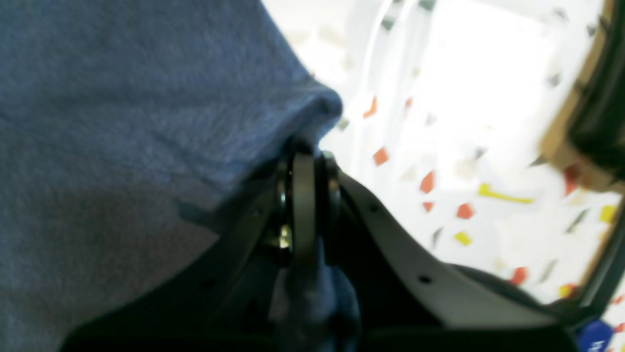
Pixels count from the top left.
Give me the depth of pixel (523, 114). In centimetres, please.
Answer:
~14.2 centimetres
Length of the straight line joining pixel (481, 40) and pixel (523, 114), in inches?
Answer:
~1.8 inches
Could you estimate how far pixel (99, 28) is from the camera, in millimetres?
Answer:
~110 millimetres
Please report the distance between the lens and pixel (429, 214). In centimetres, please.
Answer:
~14.7 centimetres
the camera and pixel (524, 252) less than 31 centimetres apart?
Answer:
yes
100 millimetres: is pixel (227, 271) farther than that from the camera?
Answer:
no
